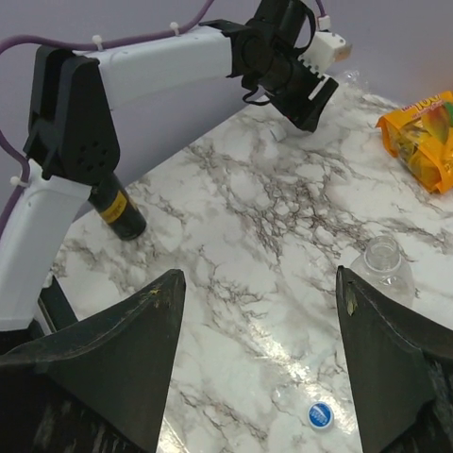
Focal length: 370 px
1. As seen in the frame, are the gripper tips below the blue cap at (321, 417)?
No.
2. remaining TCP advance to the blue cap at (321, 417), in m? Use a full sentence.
Along the tool axis, the blue cap at (321, 417) sits beyond the tool tip by 0.023 m.
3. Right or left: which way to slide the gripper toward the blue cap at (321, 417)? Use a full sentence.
The blue cap at (321, 417) lies to the gripper's right.
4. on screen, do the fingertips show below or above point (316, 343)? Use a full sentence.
In the frame, the fingertips are above point (316, 343).
